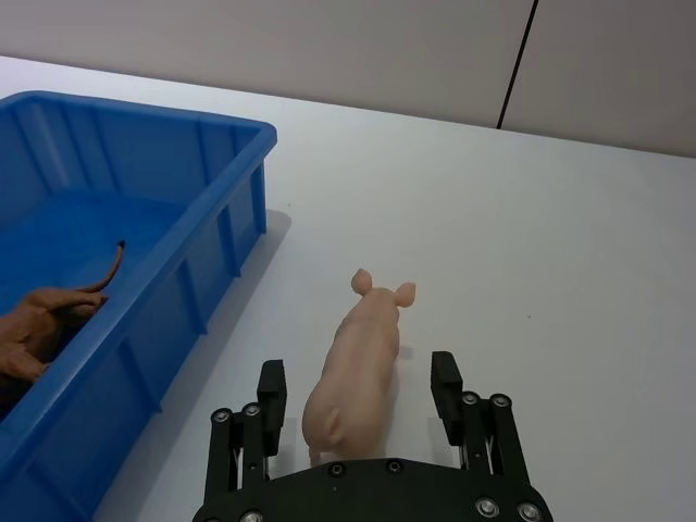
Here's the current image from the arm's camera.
Q: Is it the surface at (501, 98) or the pig located at (369, 326) that's closer to the camera? Tell me briefly.
A: It looks like the pig located at (369, 326) is nearer.
Q: distance camera the surface at (284, 382)
Roughly is fine. Tell me briefly.
A: Its depth is about 164 mm.
Q: So how far away from us is the surface at (301, 209) in this picture? Roughly is fine. Tell me briefly.
A: Close to 322 mm.
Q: whether the surface at (312, 406) is farther from the viewer than the surface at (78, 310)
(Y/N)
A: N.
